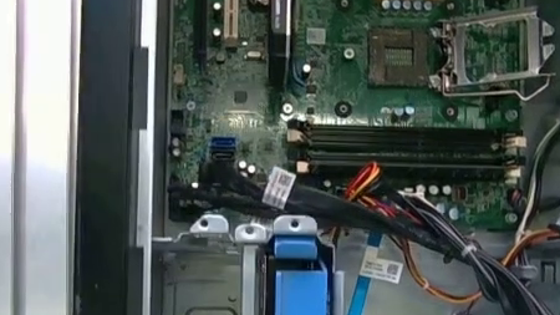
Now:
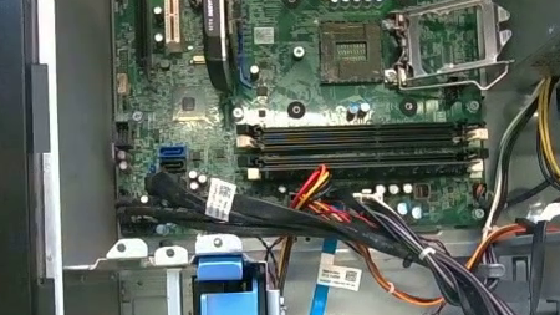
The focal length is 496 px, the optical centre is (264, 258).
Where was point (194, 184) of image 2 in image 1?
[244, 174]
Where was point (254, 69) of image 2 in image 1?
[306, 67]
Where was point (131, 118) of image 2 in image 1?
[185, 108]
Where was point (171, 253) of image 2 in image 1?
[250, 230]
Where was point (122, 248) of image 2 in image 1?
[204, 224]
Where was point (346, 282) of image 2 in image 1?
[387, 274]
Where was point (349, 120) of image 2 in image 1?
[393, 121]
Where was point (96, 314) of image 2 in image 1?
hidden
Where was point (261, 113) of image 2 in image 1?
[310, 110]
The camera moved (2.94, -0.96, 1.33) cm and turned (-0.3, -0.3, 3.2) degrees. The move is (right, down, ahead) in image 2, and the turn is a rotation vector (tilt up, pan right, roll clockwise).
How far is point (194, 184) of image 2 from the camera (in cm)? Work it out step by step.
In image 1: (244, 174)
Lens distortion: small
Without the rotation = (244, 174) rotated by (0.3, 0.3, -3.2) degrees = (242, 173)
Shift in x = 242 - 194 = 48 px
Pixels from centre = 242 - 264 = -22 px
Depth = (focal length · move right - pixels from centre · move ahead) / shift = (496 · 2.94 - (-22) · 1.33) / 48 = (1458.24 - (-29.26)) / 48 = 1487.5 / 48 = 31.0 cm
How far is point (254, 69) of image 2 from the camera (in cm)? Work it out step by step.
In image 1: (306, 67)
Lens distortion: small
Without the rotation = (306, 67) rotated by (0.3, 0.3, -3.2) degrees = (298, 62)
Shift in x = 298 - 254 = 44 px
Pixels from centre = 298 - 264 = 34 px
Depth = (focal length · move right - pixels from centre · move ahead) / shift = (496 · 2.94 - 34 · 1.33) / 44 = (1458.24 - 45.22) / 44 = 1413.02 / 44 = 32.1 cm
